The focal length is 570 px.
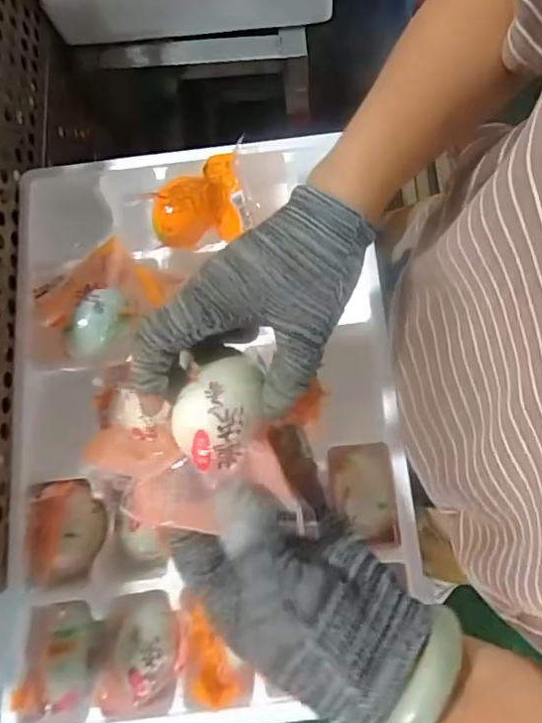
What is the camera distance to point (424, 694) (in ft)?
0.867

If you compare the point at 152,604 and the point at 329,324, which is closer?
the point at 329,324

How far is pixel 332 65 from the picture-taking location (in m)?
0.782

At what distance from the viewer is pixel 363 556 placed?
30.4cm

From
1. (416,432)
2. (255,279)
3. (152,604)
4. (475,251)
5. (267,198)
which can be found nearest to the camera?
(475,251)

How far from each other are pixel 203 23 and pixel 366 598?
0.555 m

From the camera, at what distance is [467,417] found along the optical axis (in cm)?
29.8

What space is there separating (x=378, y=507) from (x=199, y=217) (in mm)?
262

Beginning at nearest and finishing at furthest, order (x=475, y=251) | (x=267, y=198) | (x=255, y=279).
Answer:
(x=475, y=251) → (x=255, y=279) → (x=267, y=198)

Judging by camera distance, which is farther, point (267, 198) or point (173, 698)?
point (267, 198)

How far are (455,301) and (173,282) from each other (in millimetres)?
258

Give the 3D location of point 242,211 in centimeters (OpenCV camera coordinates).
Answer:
(-2.2, -12.8, 45.1)

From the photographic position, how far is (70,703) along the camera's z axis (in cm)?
47.5

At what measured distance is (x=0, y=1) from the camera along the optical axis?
0.464 meters

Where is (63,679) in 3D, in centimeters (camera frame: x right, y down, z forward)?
(-14.3, 21.4, 47.0)

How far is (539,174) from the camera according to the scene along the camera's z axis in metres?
0.191

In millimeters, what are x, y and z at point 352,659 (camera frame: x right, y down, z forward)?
(36, 117, 260)

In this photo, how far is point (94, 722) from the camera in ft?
1.475

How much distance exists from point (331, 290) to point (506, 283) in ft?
0.279

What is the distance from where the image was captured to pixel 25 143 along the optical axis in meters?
0.505

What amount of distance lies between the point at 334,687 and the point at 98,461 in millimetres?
239

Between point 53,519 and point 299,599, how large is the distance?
26.8 cm

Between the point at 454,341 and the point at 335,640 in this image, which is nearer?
the point at 335,640
